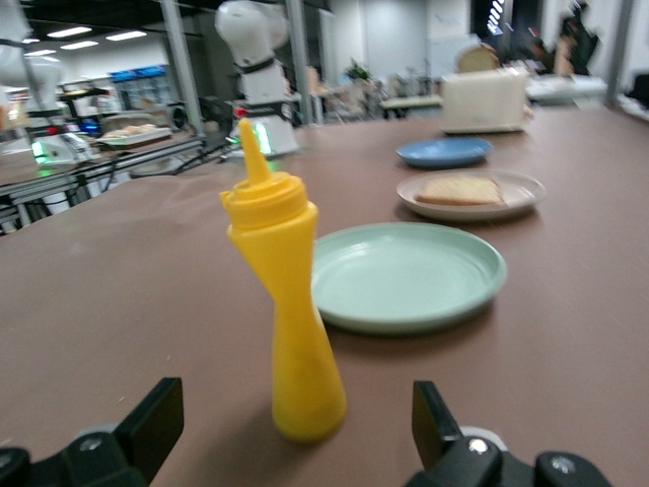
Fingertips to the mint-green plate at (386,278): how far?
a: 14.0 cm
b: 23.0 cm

b

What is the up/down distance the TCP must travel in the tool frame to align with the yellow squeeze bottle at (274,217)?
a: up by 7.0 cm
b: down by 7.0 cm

a

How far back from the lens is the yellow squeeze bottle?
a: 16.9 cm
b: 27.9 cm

a

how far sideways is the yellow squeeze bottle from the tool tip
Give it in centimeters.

left by 1.2 cm

